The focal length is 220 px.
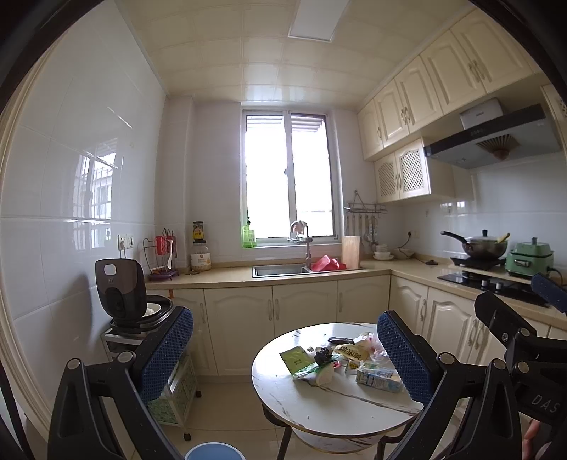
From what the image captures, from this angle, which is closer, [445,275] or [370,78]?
[445,275]

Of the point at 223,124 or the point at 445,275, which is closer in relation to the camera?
the point at 445,275

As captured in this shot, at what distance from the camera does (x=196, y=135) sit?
2.024 m

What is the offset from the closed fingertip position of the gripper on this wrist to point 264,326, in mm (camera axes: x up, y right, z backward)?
(-573, -167, -1511)

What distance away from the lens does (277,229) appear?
2307 mm

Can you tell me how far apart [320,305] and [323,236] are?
0.897m

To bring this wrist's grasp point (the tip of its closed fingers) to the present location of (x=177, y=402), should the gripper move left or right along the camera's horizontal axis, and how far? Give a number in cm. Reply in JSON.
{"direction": "left", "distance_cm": 67.4}

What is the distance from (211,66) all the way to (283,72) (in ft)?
2.177

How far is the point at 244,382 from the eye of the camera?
1.480 m

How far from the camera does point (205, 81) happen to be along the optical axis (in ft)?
5.243

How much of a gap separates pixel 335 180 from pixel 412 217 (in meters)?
0.918

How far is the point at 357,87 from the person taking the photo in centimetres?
170.4

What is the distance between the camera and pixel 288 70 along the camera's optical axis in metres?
1.540

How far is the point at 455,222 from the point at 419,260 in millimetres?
578

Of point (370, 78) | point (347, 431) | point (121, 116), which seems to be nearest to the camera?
point (347, 431)

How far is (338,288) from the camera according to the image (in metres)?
1.715

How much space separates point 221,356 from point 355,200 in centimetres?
200.0

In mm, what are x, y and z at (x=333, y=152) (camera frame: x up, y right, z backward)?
(1075, 532, -2290)

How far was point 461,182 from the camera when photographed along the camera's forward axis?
1.312m

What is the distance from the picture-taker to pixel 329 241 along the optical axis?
2324 millimetres

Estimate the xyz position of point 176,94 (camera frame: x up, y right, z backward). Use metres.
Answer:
(1.621, -1.155, -1.712)

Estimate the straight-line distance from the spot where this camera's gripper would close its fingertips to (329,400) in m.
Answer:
0.525

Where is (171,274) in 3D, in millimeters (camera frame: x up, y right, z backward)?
(-214, -917, -1606)

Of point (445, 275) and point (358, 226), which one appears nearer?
point (445, 275)

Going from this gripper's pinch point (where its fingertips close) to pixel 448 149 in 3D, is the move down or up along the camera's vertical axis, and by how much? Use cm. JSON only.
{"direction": "up", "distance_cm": 64.2}

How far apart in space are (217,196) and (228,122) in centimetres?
85.1

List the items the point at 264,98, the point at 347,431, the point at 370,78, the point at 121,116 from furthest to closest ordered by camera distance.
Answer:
the point at 264,98
the point at 370,78
the point at 121,116
the point at 347,431
